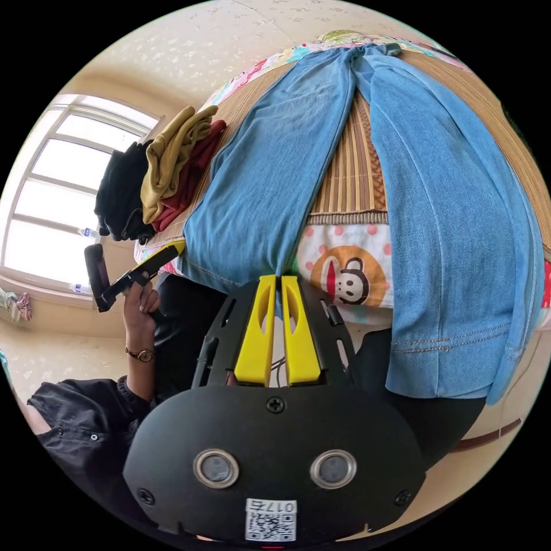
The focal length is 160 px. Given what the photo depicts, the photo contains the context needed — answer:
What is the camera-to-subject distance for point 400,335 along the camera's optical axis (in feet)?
0.33

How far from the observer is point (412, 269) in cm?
8.9

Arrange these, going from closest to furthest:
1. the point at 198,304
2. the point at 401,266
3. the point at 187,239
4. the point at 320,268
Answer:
the point at 401,266 → the point at 320,268 → the point at 187,239 → the point at 198,304

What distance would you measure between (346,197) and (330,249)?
0.165ft

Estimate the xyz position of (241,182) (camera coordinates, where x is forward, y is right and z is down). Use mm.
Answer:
(199, -46, -136)

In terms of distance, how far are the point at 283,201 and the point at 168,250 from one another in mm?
221

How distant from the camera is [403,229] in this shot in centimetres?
9.1

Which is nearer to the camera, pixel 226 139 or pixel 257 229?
pixel 257 229

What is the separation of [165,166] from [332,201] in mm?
332

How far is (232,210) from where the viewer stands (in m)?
0.20

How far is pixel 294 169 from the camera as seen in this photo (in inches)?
6.09

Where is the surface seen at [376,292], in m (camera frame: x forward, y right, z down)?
(0.123, 0.089, 0.011)

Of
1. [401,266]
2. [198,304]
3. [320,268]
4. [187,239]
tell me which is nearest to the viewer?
[401,266]

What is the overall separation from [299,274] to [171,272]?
1.248 feet

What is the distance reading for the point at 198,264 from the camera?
246 millimetres

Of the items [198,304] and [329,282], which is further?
[198,304]

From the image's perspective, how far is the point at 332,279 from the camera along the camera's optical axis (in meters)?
0.14

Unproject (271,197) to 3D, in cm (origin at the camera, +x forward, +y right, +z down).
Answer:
(16.6, -0.3, -9.2)

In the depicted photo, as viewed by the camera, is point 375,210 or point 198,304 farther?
point 198,304

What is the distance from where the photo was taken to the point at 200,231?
0.774 ft

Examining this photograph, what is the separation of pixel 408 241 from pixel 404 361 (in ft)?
0.30

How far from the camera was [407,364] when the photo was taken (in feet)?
0.30

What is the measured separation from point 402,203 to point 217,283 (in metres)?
0.23
